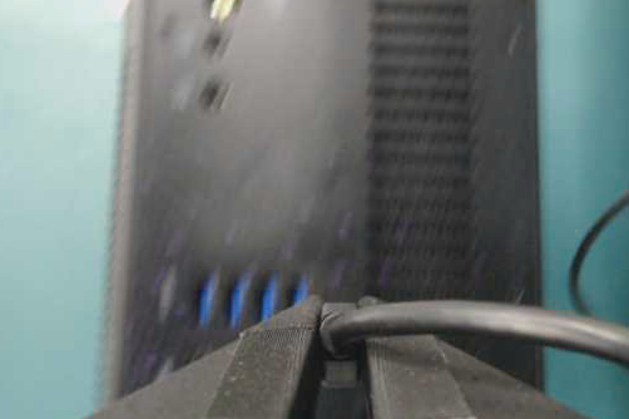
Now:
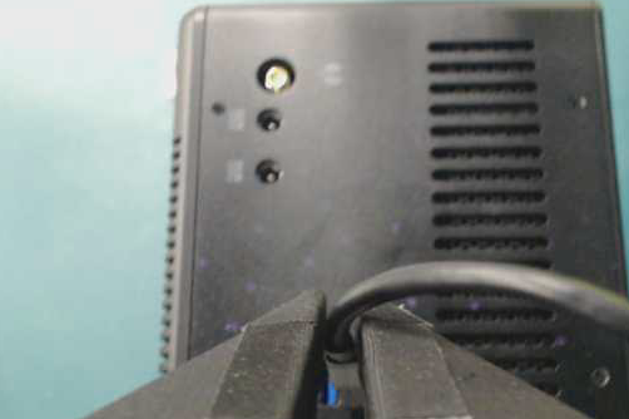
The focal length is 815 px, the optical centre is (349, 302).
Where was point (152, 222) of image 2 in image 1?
[92, 139]
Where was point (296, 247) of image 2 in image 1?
[237, 175]
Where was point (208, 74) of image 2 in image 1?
[152, 1]
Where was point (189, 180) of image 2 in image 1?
[136, 108]
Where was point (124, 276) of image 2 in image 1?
[64, 196]
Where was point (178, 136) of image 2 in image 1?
[126, 58]
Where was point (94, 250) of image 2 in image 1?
[33, 168]
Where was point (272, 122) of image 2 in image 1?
[215, 51]
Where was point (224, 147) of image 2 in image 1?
[168, 75]
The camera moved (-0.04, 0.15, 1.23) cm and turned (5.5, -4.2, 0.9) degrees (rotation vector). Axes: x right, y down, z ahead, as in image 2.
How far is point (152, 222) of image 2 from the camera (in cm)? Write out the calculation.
Same point in image 1: (92, 139)
Lens distortion: small
Corrected for the turn = (92, 139) rotated by (-5.5, 4.2, -0.9) degrees = (158, 225)
Disparity in x = 158 − 152 = 6 px, too small to triangulate
Estimated depth ≈ 38.1 cm
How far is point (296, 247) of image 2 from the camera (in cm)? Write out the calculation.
Same point in image 1: (237, 175)
Lens distortion: small
Corrected for the turn = (237, 175) rotated by (-5.5, 4.2, -0.9) degrees = (297, 256)
Disparity in y = 256 − 247 = 9 px, too small to triangulate
Estimated depth ≈ 18.9 cm
